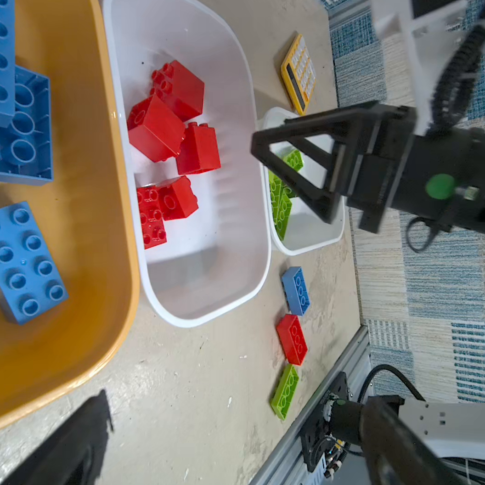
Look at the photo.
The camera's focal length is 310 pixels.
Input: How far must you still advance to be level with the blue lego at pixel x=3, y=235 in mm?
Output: 102 mm
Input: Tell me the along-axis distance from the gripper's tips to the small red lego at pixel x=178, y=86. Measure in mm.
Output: 248 mm
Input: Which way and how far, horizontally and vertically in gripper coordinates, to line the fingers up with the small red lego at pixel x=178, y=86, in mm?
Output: 48 mm left, then 78 mm up
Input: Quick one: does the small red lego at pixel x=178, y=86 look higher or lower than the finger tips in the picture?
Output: higher
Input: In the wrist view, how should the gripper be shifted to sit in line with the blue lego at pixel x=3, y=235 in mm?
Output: 133 mm left, then 9 mm up
